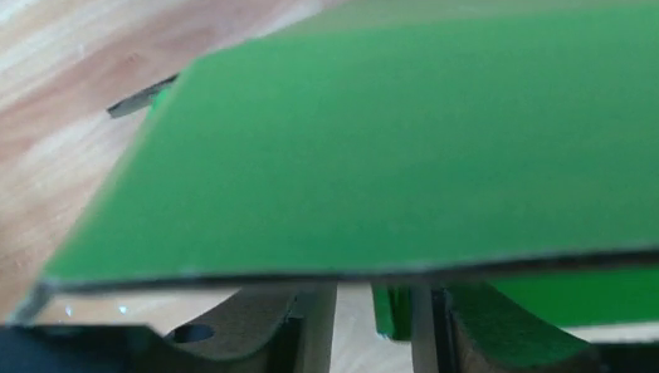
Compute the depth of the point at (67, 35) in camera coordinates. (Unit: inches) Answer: 6.0 in.
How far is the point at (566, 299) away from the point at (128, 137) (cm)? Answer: 12.7 cm.
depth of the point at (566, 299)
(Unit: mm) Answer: 134 mm.
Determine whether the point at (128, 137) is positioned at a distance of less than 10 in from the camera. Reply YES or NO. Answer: YES.
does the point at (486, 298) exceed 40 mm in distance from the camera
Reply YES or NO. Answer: YES.
